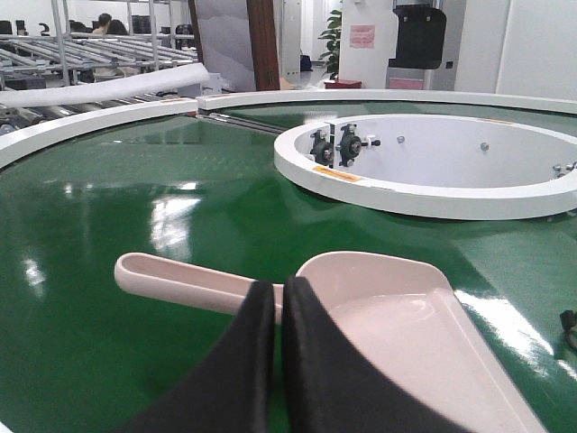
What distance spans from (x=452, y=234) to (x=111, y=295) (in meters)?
0.404

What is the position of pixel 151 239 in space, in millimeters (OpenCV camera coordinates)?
(-152, 52, 544)

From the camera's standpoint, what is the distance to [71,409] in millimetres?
303

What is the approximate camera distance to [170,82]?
1763mm

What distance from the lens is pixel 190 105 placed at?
1.358 meters

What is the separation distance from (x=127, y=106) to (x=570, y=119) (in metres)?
1.284

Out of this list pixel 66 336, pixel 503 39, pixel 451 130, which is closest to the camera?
pixel 66 336

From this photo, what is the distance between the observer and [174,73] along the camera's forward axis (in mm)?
1791

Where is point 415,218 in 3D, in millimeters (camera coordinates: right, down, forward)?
(189, 30, 606)

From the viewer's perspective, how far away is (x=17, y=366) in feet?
1.117

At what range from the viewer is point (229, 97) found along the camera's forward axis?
146.3 centimetres

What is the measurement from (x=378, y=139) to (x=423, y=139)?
0.115m

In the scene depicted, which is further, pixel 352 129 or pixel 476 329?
pixel 352 129

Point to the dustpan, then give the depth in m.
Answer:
(406,334), 0.371 m

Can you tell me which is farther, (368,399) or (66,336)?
(66,336)

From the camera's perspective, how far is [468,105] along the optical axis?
158.5 centimetres

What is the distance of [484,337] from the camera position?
0.374m

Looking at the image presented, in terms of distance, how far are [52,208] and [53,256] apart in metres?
0.153
